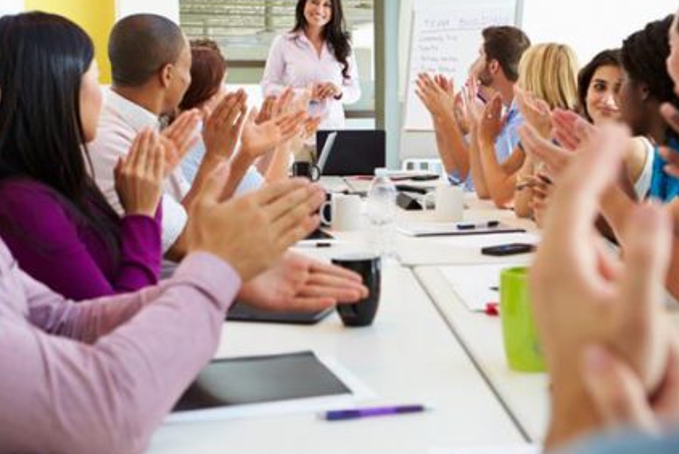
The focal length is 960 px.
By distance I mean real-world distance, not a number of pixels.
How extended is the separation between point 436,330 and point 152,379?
596 mm

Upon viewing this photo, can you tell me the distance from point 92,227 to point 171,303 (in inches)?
29.9

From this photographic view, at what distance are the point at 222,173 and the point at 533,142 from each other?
741 mm

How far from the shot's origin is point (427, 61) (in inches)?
233

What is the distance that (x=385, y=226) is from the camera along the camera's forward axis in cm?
250

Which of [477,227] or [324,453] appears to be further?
[477,227]

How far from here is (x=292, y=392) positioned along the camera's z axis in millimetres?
1219

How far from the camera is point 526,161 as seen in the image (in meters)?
3.17

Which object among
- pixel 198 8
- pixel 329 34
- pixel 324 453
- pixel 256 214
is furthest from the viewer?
pixel 198 8

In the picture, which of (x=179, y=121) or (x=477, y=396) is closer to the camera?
(x=477, y=396)

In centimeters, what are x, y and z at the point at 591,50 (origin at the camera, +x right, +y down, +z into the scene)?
(125, -87, 469)

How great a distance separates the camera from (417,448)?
3.39 feet

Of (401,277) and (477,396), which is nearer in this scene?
(477,396)

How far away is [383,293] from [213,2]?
16249 millimetres

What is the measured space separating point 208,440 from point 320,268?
17.8 inches

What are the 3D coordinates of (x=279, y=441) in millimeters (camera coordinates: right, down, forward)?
(-66, 236, 1062)

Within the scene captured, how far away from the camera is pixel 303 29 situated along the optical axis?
5.40m

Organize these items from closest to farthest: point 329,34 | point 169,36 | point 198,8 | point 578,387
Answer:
point 578,387, point 169,36, point 329,34, point 198,8

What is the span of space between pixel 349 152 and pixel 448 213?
65.4 inches

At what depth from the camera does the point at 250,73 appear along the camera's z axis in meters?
16.5

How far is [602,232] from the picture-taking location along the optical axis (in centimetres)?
239

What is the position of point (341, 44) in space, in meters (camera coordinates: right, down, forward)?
(0.01, -1.04, 5.44)

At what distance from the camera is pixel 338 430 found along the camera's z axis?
1.09 meters
